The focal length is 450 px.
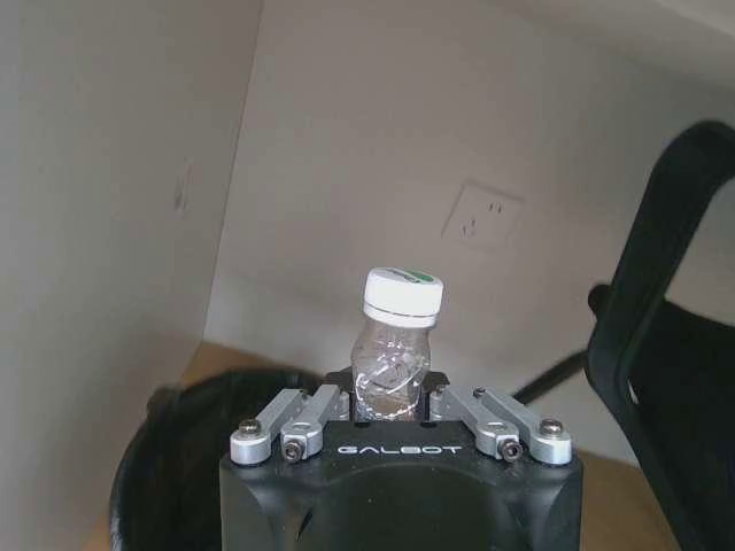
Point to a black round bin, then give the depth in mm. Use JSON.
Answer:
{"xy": [191, 459], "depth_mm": 395}

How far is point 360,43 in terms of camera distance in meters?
0.514

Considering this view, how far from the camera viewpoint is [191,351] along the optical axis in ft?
2.260

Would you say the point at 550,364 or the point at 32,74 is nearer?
the point at 32,74

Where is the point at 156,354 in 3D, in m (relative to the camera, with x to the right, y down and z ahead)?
(-0.237, 0.087, 0.518)

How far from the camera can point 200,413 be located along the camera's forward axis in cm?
38.6

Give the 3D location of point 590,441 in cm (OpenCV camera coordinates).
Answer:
(42.2, 30.1, 82.7)

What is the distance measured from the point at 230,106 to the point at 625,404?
0.482m

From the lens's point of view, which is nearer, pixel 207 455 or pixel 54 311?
pixel 54 311

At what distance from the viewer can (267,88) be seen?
1.784 feet

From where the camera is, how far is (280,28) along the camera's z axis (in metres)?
0.508

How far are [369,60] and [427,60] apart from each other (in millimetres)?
68

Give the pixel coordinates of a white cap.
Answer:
(403, 299)

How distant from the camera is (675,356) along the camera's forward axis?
0.403 metres

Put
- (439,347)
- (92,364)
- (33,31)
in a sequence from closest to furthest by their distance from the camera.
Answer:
(33,31)
(92,364)
(439,347)

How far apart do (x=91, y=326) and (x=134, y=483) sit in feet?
0.389

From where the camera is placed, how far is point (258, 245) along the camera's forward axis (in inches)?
25.86

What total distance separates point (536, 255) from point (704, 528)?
40.8 centimetres

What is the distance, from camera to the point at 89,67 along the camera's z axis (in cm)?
23.7
